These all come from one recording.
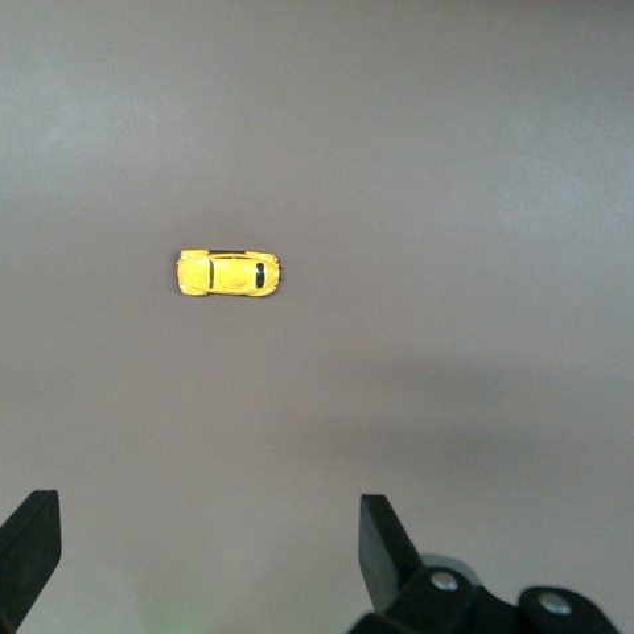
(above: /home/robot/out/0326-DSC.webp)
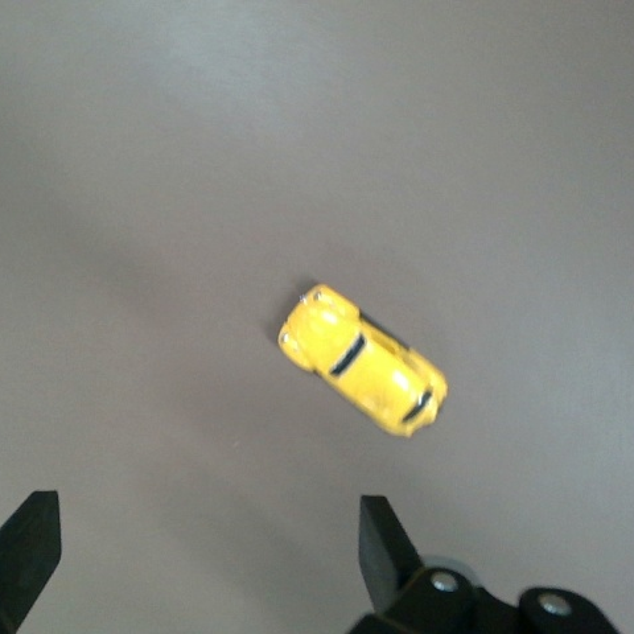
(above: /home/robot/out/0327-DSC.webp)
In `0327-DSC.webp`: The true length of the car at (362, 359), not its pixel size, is 103 mm.
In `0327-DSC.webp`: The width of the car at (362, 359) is 42 mm.
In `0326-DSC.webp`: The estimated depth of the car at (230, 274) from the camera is 516 mm.
